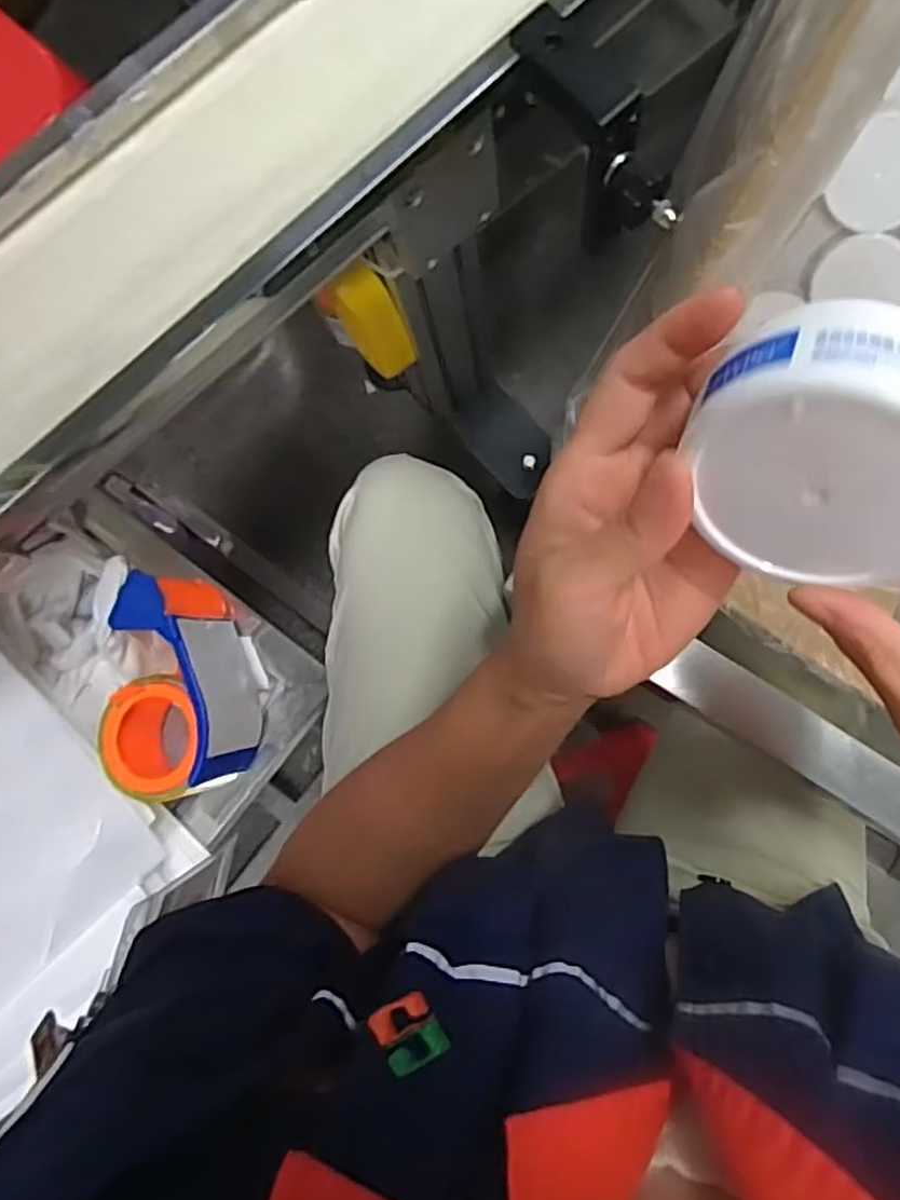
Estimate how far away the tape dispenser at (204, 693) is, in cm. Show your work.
Edges: (165, 578), (165, 803)
True size ≈ 16.4 cm
Size in the image = 803 - 578 = 225 px
Focal length ≈ 720 px
Distance from the camera = focal length * true size / size in the image = 720 * 16.4 / 225 = 52.5 cm
